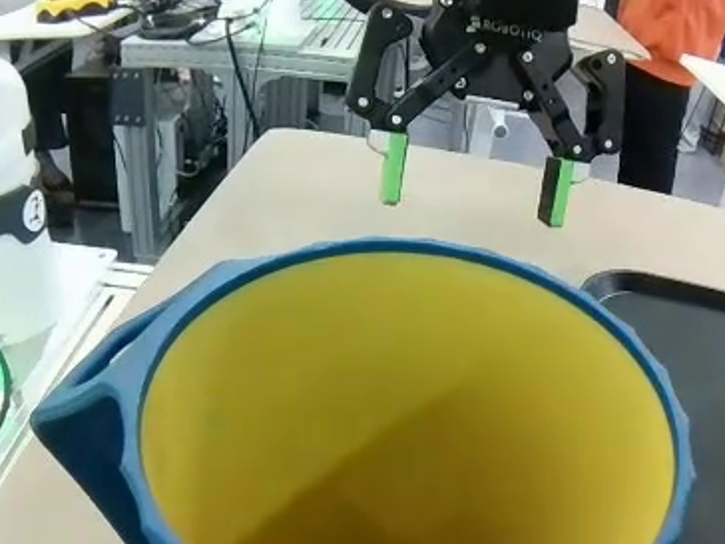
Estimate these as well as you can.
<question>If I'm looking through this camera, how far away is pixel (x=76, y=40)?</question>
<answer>Looks like 2278 millimeters.</answer>
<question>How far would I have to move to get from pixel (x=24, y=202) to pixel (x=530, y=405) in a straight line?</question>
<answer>That's roughly 568 millimeters.</answer>
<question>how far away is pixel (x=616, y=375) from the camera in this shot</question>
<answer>I'd estimate 106 millimeters.</answer>
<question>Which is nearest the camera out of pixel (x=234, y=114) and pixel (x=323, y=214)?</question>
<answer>That's pixel (x=323, y=214).</answer>
